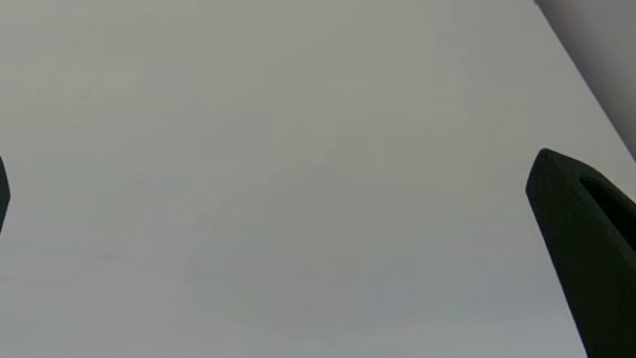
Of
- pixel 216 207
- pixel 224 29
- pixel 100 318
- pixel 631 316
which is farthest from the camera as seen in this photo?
pixel 224 29

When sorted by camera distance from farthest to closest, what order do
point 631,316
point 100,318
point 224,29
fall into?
point 224,29 → point 100,318 → point 631,316

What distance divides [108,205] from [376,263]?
173 mm

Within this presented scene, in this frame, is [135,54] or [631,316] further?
[135,54]

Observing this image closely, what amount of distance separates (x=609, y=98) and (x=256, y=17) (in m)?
0.308

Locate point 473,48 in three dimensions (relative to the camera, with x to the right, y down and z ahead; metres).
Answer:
(0.131, -0.113, 0.625)

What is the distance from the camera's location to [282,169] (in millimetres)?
472

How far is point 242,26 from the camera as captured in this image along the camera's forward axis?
0.619 m

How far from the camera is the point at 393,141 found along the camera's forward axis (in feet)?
1.667

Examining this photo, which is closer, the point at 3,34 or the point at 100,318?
the point at 100,318

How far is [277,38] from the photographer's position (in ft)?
1.995

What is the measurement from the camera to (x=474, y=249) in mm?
432

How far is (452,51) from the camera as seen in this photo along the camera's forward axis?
618mm

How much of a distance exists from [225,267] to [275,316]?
4.5 centimetres

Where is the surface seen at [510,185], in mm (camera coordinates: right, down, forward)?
(127, 5, 484)

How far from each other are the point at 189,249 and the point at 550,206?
30.7 centimetres

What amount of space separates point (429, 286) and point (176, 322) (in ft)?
0.485

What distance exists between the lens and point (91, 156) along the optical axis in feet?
1.507

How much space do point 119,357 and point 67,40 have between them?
34.3cm

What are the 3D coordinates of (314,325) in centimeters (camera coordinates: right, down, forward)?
(-0.3, 8.0, 37.3)

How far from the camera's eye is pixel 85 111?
0.499 metres

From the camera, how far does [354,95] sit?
1.809 ft
